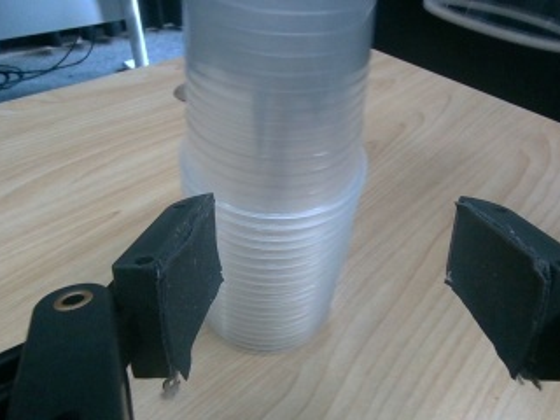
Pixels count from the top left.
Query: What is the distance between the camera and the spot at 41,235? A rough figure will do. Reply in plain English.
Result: Looks like 232 mm.
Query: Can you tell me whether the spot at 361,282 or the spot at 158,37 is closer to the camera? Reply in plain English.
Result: The spot at 361,282 sits closer.
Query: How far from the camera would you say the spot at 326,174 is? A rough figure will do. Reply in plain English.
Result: The camera is 121 mm from the spot at 326,174.
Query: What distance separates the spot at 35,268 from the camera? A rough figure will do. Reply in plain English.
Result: It's 214 mm away.
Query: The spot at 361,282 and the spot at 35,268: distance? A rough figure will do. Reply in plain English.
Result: I'd say 180 mm.
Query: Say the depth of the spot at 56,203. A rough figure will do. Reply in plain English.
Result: Roughly 253 mm from the viewpoint.
